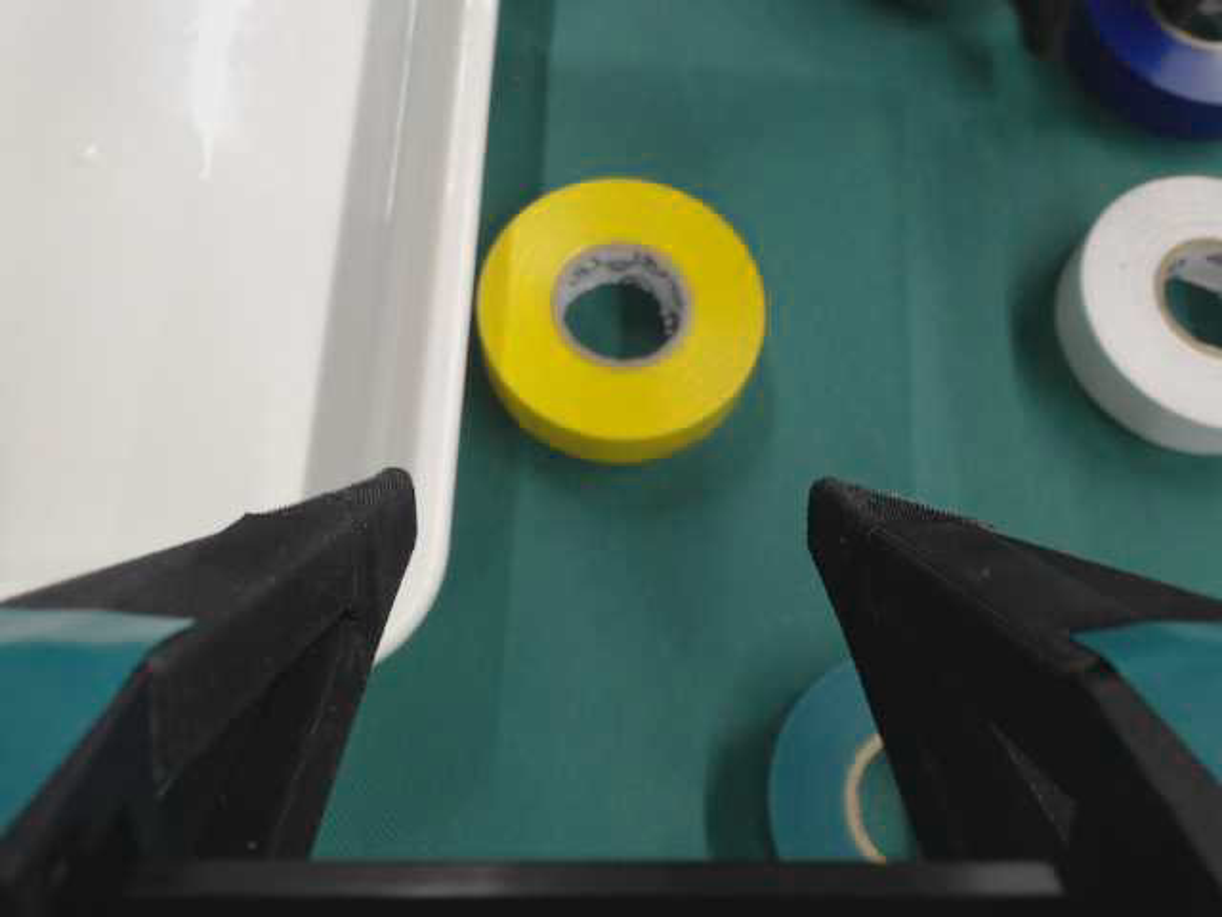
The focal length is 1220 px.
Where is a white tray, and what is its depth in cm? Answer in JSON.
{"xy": [239, 180], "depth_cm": 33.4}
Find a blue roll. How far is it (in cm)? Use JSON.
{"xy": [1156, 75], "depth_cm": 34.5}
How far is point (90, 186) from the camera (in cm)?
33.1
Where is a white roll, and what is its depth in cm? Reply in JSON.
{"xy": [1156, 377], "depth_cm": 31.1}
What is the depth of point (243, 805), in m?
0.13
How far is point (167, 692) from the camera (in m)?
0.10
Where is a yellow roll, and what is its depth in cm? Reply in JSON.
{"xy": [613, 230], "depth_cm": 31.7}
